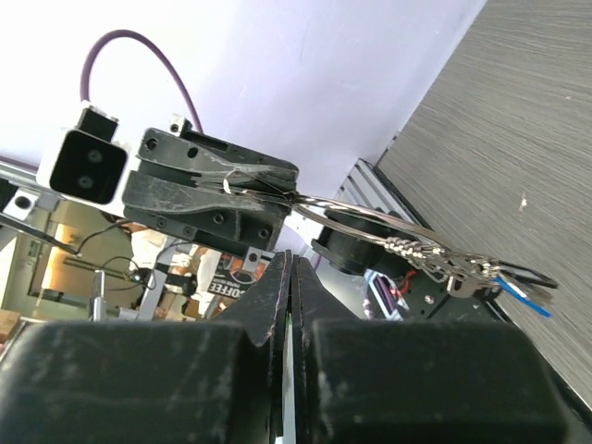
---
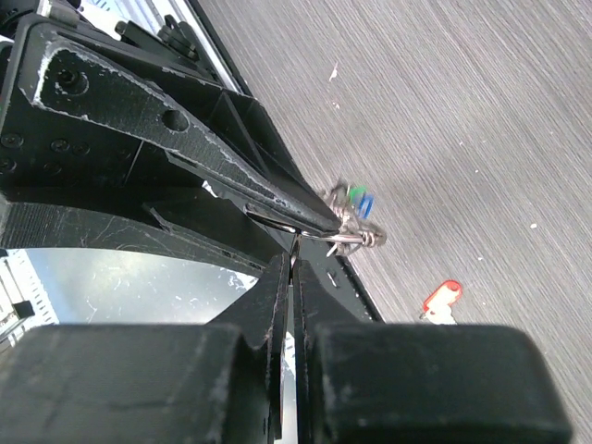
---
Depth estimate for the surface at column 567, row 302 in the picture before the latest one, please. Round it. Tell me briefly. Approximately 33 cm.
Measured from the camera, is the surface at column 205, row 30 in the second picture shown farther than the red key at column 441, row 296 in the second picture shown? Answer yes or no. Yes.
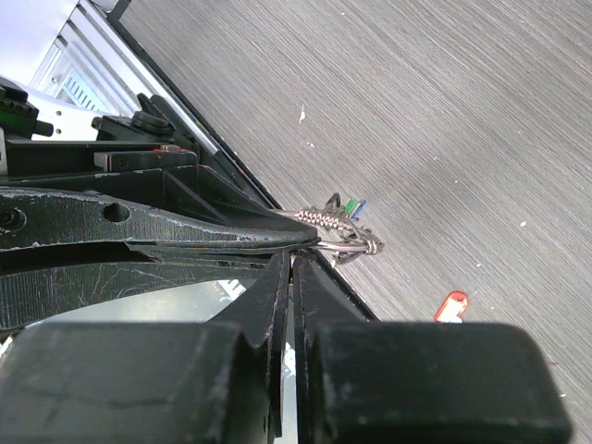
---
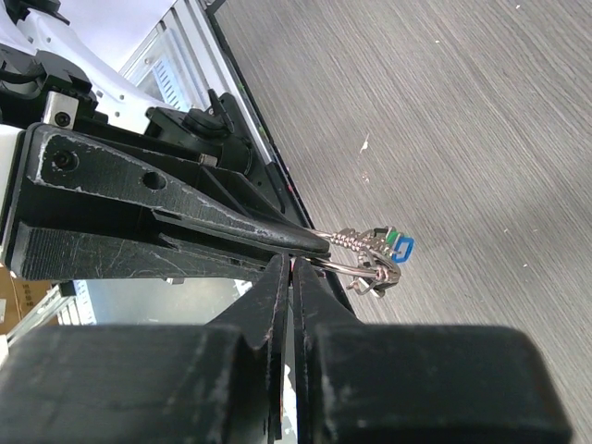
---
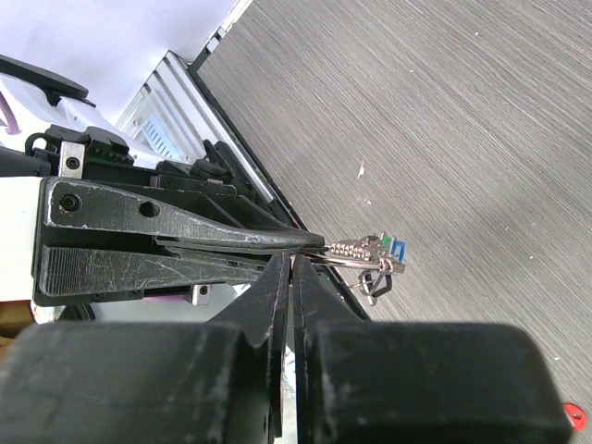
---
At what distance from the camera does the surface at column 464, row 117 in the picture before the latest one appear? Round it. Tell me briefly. Close to 35 cm.
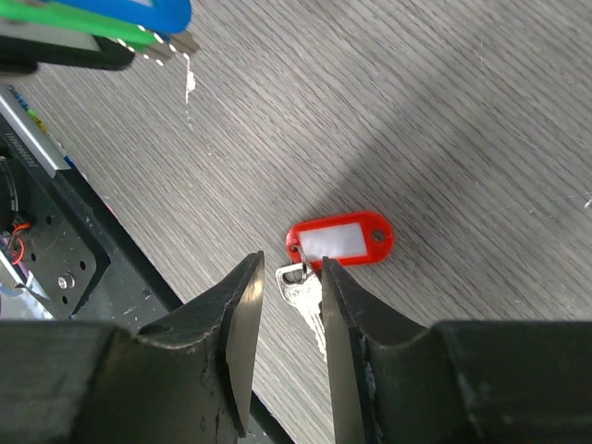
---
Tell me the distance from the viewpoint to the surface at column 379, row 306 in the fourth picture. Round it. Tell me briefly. 39 cm, roughly.
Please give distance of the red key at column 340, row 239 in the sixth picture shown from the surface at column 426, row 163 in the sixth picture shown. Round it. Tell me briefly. About 5 cm apart.
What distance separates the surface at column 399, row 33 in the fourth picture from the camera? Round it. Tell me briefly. Around 39 cm.
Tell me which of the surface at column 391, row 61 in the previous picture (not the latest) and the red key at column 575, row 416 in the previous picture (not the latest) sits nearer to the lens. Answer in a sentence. The red key at column 575, row 416 in the previous picture (not the latest) is in front.
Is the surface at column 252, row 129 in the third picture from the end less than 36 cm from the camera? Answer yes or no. No.
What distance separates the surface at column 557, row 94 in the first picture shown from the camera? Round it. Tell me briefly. Roughly 41 cm from the viewpoint.
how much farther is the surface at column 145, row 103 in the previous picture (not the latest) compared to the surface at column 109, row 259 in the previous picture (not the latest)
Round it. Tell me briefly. Something like 47 cm.
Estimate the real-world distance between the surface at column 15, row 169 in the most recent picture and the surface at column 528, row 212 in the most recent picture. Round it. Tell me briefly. Just about 29 cm.
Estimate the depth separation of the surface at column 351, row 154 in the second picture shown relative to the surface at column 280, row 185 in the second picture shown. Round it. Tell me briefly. Estimated 28 cm.
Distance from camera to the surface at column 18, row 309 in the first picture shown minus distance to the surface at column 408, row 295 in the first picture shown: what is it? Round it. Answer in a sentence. It's 252 cm deeper.
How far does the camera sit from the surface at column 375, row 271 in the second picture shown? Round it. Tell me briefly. Roughly 43 cm.
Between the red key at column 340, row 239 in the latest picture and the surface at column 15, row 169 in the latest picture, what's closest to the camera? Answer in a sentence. It looks like the red key at column 340, row 239 in the latest picture is nearer.
